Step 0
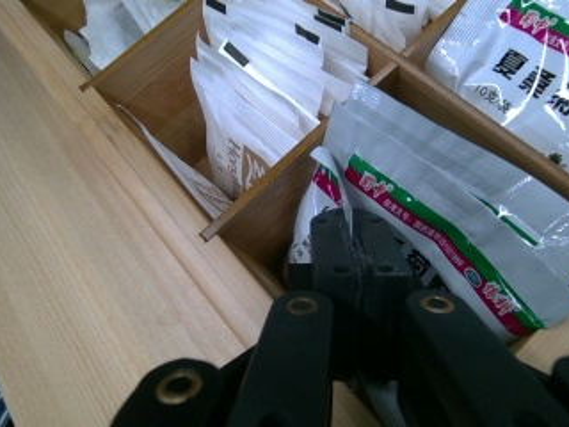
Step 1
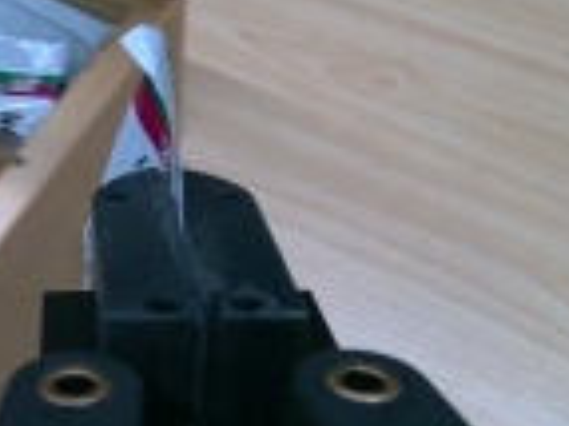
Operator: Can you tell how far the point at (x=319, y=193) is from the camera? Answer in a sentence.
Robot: I'd say 0.320 m.
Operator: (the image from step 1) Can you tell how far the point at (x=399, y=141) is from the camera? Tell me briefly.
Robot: Maybe 0.338 m.
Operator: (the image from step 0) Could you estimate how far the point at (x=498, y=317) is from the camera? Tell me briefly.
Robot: About 0.081 m.
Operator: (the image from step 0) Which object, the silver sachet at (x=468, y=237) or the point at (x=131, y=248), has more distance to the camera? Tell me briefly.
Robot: The point at (x=131, y=248), by depth.
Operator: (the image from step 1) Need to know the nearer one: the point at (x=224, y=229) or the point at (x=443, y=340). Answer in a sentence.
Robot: The point at (x=224, y=229) is closest.
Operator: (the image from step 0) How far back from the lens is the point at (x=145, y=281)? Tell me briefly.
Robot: Looks like 0.183 m.
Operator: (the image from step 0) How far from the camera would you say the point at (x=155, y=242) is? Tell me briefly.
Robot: About 0.188 m from the camera.
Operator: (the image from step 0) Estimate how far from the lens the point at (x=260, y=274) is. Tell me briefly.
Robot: Depth: 0.104 m.
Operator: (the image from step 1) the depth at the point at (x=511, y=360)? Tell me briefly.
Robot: 0.291 m or so.
